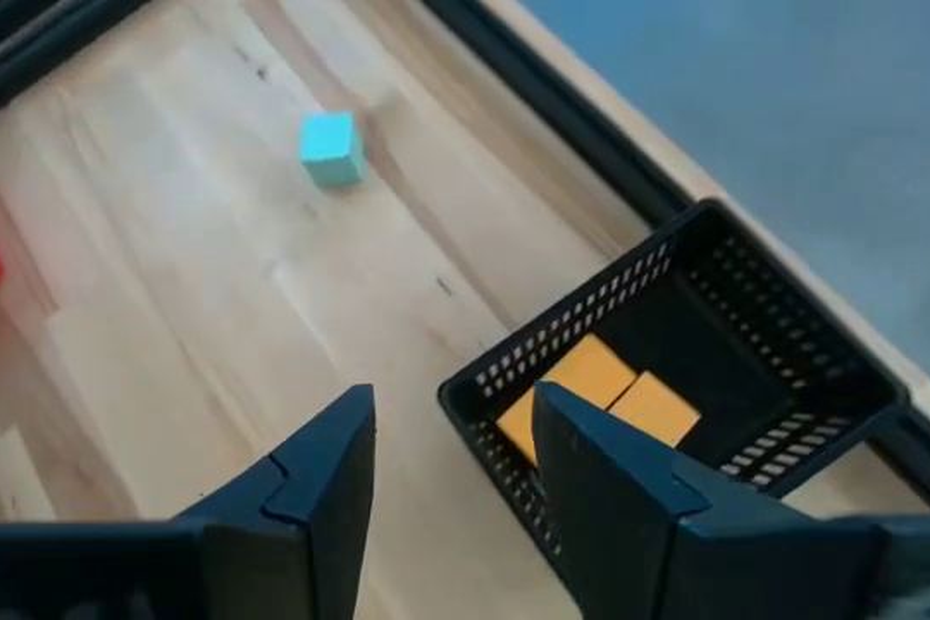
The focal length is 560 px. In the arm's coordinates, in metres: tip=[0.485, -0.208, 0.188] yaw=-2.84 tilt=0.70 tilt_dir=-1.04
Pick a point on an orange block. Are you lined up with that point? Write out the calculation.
Orange block: at (650, 405)
Spot straight below the gripper: (493, 456)
Gap right in the image ≈ 0.070 m
Gap up in the image ≈ 0.023 m
Image right, in the arm's axes = (cos(yaw), sin(yaw)) = (cos(-2.84), sin(-2.84)) = (-0.955, -0.297)
Image up, in the arm's axes = (-sin(yaw), cos(yaw)) = (0.297, -0.955)
Move = gap right × image right + gap up × image up = 0.070 × (-0.955, -0.297) + 0.023 × (0.297, -0.955) = (-0.060, -0.043) m
Target = tip + move = (0.485, -0.208) + (-0.060, -0.043) = (0.425, -0.251) m
Length of the move = √((-0.060)² + (-0.043)²) = 0.074 m
Lined up (within 0.02 m)? 0.074 ≥ 0.02, so no
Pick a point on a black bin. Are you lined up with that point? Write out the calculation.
Black bin: at (696, 307)
Spot straight below the gripper: (493, 456)
Gap right in the image ≈ 0.106 m
Gap up in the image ≈ 0.078 m
Image right, in the arm's axes = (cos(yaw), sin(yaw)) = (cos(-2.84), sin(-2.84)) = (-0.955, -0.297)
Image up, in the arm's axes = (-sin(yaw), cos(yaw)) = (0.297, -0.955)
Move = gap right × image right + gap up × image up = 0.106 × (-0.955, -0.297) + 0.078 × (0.297, -0.955) = (-0.078, -0.106) m
Target = tip + move = (0.485, -0.208) + (-0.078, -0.106) = (0.407, -0.314) m
Length of the move = √((-0.078)² + (-0.106)²) = 0.132 m
Lined up (within 0.02 m)? 0.132 ≥ 0.02, so no
